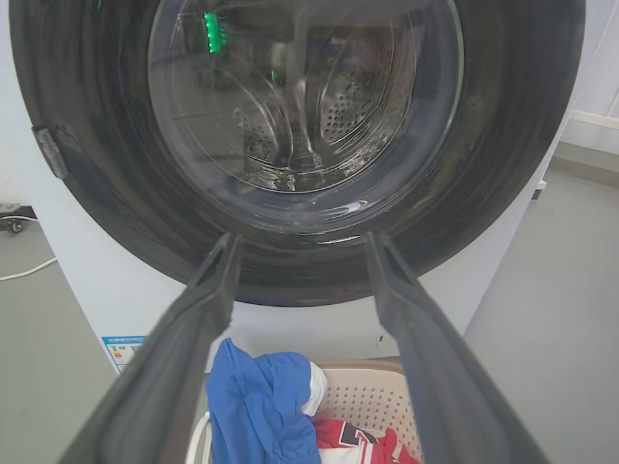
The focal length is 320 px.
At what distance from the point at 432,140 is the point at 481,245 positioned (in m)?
0.186

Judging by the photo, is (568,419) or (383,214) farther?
(568,419)

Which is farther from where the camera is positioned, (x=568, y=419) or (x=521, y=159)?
(x=568, y=419)

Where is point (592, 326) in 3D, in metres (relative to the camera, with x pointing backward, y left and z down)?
(-0.707, -0.645, 0.216)

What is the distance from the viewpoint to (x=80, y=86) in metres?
0.262

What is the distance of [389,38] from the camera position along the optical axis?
1.031ft

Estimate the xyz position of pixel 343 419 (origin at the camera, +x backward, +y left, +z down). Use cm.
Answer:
(-48.4, -5.1, 28.4)

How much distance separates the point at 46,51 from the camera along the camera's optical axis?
23.7 cm

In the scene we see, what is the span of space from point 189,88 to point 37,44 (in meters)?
0.124

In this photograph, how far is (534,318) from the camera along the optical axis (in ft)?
2.374

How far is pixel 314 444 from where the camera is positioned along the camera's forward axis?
39.3cm

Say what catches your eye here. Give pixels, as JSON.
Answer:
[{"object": "glass", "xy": [297, 116]}]

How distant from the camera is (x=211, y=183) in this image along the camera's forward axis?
14.58 inches

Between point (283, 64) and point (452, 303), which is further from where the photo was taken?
point (452, 303)

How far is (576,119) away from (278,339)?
1.792 meters

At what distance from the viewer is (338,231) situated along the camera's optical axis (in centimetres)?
38.8

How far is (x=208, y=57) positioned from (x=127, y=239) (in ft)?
0.681

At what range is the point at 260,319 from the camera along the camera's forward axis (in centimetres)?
48.0
